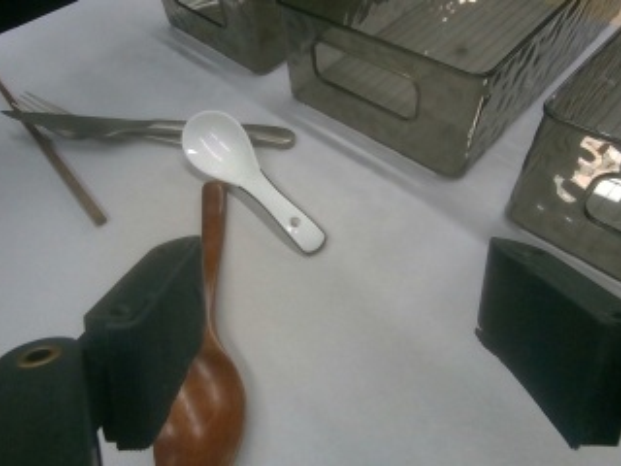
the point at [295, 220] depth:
0.250 meters
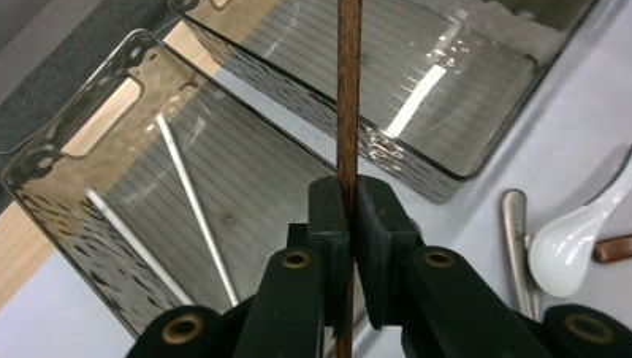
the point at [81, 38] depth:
1.292 meters
